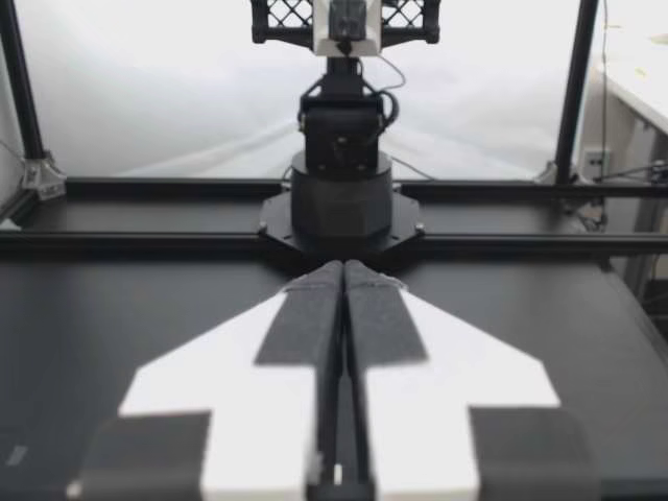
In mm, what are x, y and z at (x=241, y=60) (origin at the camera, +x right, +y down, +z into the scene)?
(-173, -286, 1016)

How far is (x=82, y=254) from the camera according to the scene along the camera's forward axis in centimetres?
78.6

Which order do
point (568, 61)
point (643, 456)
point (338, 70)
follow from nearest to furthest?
point (643, 456), point (338, 70), point (568, 61)

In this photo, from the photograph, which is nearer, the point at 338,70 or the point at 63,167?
the point at 338,70

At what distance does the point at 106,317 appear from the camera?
669mm

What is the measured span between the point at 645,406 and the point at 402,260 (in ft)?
1.01

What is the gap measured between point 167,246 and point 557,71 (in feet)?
1.94

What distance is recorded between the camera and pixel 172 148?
1.06 meters

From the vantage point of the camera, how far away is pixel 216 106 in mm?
1042

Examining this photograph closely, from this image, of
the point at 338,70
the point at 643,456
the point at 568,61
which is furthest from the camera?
the point at 568,61

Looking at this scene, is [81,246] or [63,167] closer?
[81,246]

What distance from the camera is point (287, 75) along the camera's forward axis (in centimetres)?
104.1

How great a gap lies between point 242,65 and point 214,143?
0.438ft

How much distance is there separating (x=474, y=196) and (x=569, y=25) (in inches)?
10.59

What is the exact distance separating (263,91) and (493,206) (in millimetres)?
407

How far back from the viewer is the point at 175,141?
1.05 m

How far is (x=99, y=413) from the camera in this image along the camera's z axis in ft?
1.79

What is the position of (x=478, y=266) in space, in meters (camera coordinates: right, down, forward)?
(0.140, 0.022, 0.755)

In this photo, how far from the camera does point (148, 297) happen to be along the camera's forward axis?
0.70m

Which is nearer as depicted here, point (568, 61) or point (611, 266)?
point (611, 266)

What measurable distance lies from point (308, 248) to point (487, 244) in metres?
0.21

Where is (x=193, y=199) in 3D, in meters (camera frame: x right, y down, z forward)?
(-0.224, -0.065, 0.924)

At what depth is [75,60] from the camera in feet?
3.18
